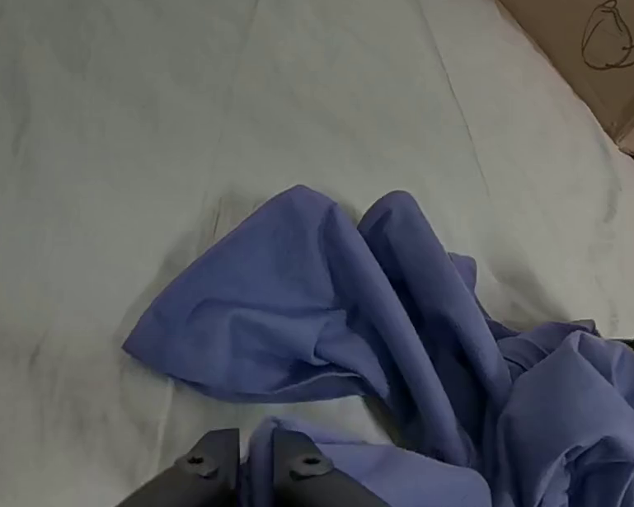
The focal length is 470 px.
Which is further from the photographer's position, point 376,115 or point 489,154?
point 489,154

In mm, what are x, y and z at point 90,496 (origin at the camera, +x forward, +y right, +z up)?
(150, -84, -95)

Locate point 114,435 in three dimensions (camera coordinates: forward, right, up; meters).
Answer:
(0.167, -0.080, -0.075)

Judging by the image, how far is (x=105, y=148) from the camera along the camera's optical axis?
24.0 centimetres

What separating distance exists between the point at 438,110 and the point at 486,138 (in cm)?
5.9

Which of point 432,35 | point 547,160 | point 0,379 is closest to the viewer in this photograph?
point 0,379

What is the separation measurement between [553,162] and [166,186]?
428mm

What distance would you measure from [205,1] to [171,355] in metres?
0.330

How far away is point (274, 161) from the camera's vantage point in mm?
291

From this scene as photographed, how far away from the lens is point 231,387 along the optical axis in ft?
0.636

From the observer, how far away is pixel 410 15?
55.2cm

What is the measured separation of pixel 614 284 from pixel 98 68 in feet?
1.577

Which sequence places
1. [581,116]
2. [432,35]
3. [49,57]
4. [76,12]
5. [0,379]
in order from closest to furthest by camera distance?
1. [0,379]
2. [49,57]
3. [76,12]
4. [432,35]
5. [581,116]

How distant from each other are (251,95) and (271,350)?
19.5cm

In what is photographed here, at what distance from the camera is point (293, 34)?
0.397 metres

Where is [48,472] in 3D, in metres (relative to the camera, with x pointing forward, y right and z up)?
(0.147, -0.100, -0.087)

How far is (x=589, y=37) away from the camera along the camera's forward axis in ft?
2.310

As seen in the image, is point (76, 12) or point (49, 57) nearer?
point (49, 57)

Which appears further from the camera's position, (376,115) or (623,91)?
(623,91)

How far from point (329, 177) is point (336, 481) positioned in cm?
23.9

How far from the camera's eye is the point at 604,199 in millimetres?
499

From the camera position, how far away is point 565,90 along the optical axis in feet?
2.265

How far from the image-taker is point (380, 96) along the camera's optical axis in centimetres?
39.3
